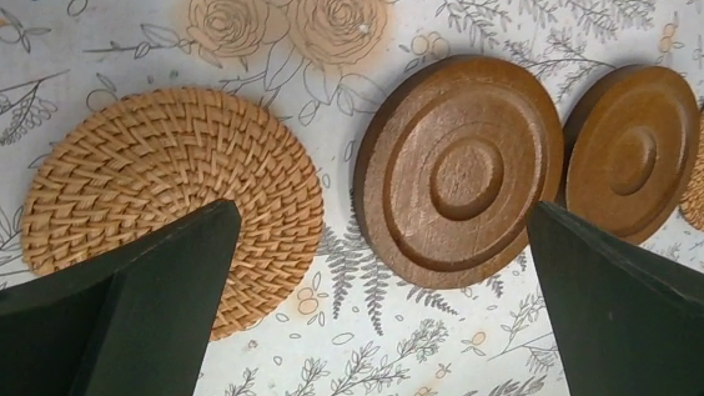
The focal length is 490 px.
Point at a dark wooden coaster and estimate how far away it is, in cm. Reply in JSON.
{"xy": [461, 153], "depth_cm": 21.9}
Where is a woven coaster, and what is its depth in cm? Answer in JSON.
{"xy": [164, 153], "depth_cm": 16.3}
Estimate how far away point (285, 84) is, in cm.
18.1
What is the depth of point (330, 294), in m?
0.214
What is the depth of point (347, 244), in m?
0.212
